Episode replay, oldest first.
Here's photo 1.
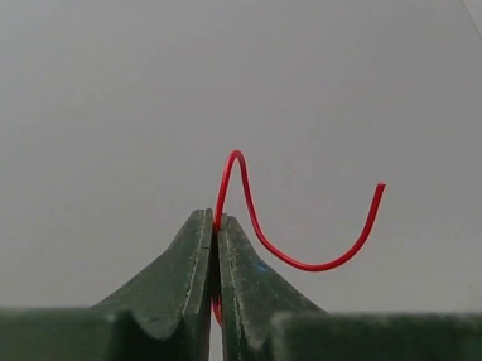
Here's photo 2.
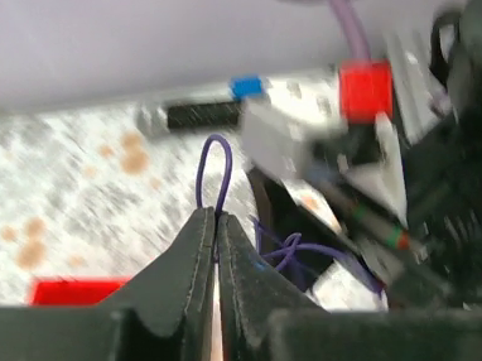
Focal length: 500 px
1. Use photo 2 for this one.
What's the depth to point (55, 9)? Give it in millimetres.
From the look of it, point (55, 9) is 662 mm from the camera.
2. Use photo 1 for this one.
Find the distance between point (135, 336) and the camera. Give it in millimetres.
The range from the camera to point (135, 336) is 35 mm.
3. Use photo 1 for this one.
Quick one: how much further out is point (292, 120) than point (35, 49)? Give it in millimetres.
Relative to the camera, point (292, 120) is deeper than point (35, 49) by 89 mm.
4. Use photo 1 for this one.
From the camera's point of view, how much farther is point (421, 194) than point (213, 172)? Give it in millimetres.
Point (421, 194) sits deeper in the scene than point (213, 172), by 87 mm.
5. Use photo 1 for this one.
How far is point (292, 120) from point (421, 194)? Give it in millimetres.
The actual distance between point (292, 120) and point (421, 194) is close to 182 mm.
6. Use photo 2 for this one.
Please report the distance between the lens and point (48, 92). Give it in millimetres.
From the lens, point (48, 92) is about 801 mm away.
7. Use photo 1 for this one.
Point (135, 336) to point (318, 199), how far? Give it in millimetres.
A straight line from point (135, 336) to point (318, 199) would be 498 mm long.
